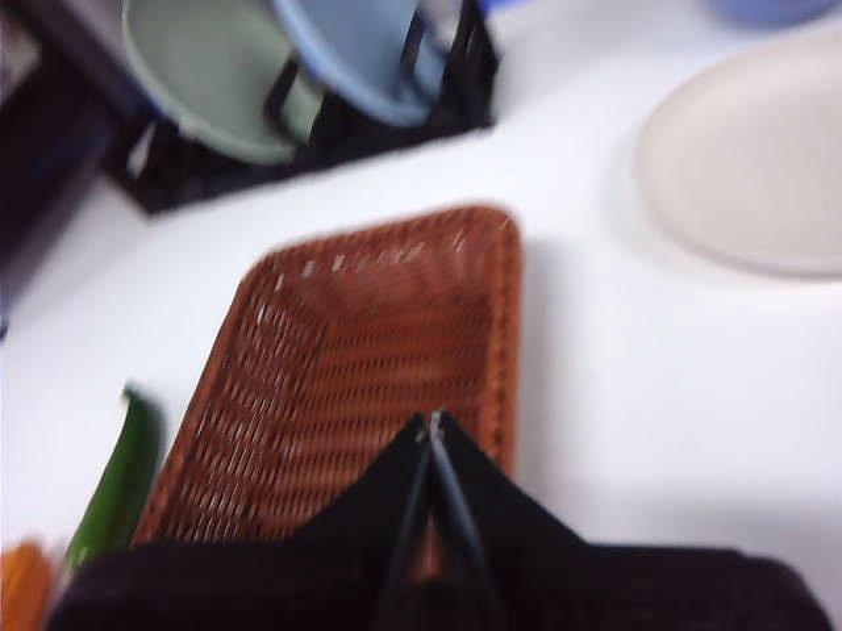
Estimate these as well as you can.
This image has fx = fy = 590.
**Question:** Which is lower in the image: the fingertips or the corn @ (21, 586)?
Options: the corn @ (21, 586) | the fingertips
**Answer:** the corn @ (21, 586)

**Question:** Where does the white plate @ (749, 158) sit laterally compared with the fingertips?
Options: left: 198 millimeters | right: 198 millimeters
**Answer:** right: 198 millimeters

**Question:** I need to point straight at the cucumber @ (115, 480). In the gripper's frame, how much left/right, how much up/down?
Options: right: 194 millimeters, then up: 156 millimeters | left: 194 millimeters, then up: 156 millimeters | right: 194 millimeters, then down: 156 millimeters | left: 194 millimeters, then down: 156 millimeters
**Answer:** left: 194 millimeters, then down: 156 millimeters

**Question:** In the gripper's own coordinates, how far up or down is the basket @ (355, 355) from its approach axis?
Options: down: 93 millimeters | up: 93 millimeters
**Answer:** down: 93 millimeters

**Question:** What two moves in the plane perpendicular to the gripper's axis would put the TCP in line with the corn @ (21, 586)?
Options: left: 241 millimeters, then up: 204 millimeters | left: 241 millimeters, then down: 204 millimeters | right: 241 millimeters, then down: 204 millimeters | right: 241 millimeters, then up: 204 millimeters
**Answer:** left: 241 millimeters, then down: 204 millimeters

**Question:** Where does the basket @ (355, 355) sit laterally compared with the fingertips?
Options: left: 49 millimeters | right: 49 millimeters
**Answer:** left: 49 millimeters

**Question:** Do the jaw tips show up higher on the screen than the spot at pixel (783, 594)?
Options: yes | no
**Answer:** yes

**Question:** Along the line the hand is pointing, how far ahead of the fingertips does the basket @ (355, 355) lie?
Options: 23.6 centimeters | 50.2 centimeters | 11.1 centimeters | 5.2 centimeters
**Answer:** 23.6 centimeters

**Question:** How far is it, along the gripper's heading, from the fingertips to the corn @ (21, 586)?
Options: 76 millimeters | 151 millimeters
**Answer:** 151 millimeters

